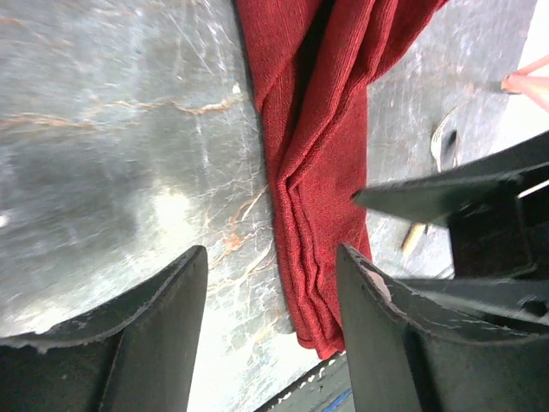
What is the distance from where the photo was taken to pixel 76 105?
0.121 metres

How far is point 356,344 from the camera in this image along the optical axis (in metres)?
0.109

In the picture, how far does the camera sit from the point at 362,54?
0.491 feet

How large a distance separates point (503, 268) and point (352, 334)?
0.442 ft

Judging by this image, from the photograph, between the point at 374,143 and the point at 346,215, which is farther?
the point at 374,143

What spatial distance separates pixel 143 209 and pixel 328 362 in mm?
257

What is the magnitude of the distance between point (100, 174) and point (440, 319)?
118 millimetres

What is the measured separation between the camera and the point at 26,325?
12.8 cm

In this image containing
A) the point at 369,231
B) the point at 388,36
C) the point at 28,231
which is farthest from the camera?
the point at 369,231

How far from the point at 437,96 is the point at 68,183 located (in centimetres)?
35.4

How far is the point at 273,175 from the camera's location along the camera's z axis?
19.2 cm

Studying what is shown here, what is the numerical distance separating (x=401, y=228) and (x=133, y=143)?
317 mm

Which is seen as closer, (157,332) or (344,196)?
(157,332)

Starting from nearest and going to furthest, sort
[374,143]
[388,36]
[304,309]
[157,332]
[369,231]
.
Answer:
[157,332]
[388,36]
[304,309]
[374,143]
[369,231]

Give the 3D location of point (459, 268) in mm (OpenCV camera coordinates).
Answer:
(115, 39, 231)

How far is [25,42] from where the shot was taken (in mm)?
107

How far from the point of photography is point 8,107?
0.108m

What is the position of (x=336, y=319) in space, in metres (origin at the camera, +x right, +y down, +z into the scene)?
(0.043, 0.078, 0.257)

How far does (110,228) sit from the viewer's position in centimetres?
14.2

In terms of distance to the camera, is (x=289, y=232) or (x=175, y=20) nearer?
(x=175, y=20)

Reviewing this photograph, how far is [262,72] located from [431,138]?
285mm

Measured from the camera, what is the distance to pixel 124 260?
151 millimetres

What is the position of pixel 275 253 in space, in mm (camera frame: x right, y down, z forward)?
(0, 29, 230)
